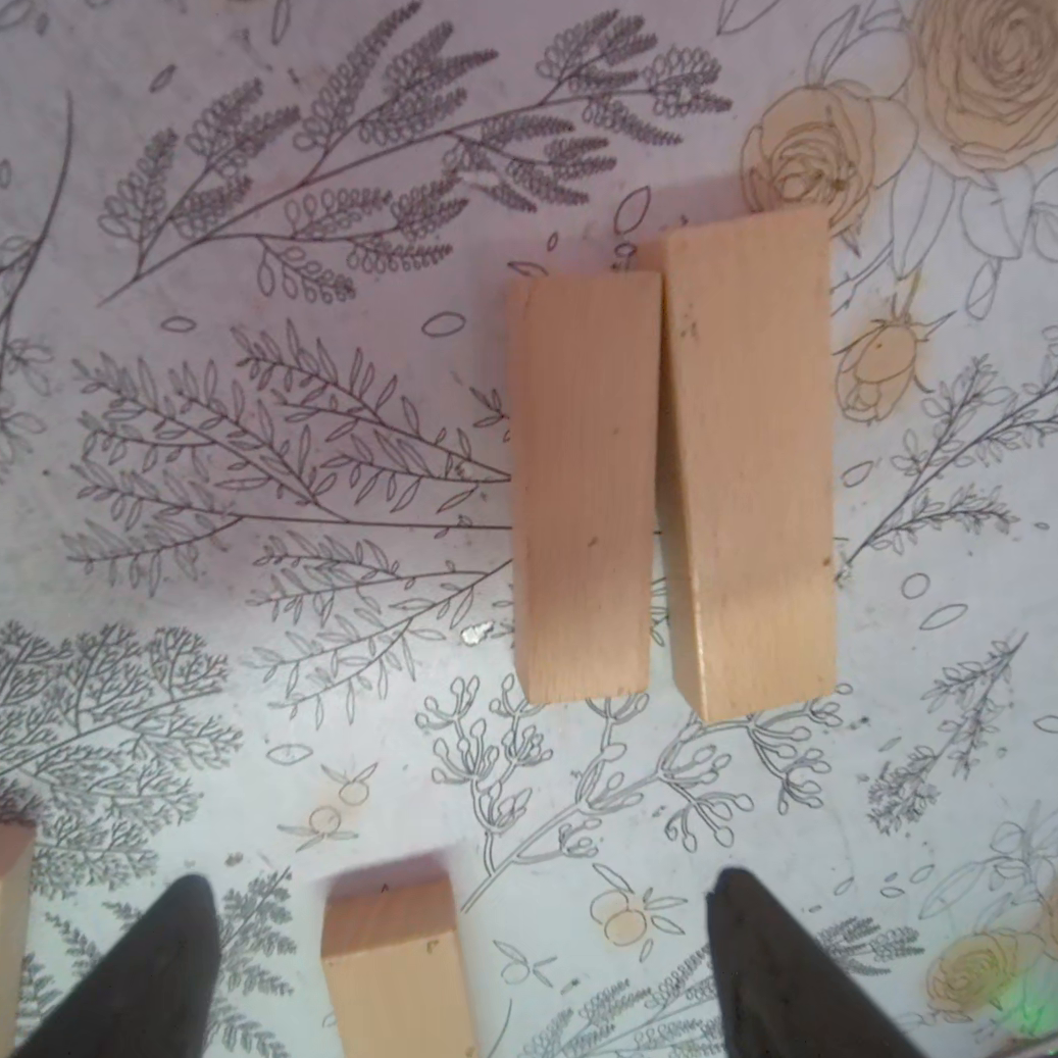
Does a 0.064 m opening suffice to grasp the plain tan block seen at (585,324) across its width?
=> Yes
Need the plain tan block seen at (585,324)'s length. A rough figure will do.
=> Somewhere around 0.08 m.
